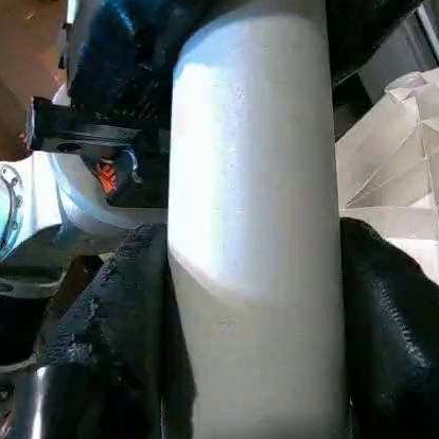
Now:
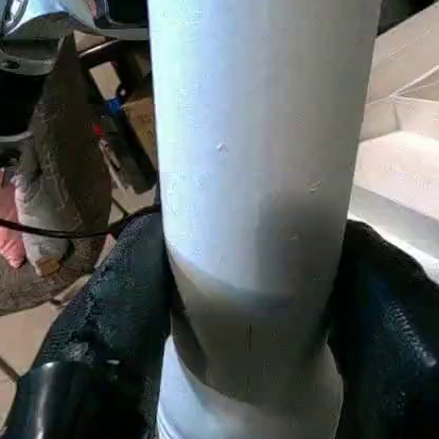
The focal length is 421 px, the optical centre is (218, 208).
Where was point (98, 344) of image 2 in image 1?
on the gripper
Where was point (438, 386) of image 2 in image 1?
on the gripper
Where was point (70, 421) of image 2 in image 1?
on the gripper
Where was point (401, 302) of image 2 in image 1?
on the gripper
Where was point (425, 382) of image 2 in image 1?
on the gripper
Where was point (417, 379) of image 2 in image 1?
on the gripper
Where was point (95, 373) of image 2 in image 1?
on the gripper
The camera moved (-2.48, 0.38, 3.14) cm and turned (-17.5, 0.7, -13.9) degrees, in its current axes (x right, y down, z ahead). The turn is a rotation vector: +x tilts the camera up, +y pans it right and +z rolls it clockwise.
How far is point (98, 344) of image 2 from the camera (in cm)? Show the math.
Same point in image 1: it moves with the camera, so can't triangulate
Depth by eye ≈ 6.6 cm
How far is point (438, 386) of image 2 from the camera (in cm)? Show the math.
Same point in image 1: it moves with the camera, so can't triangulate
Depth by eye ≈ 6.1 cm
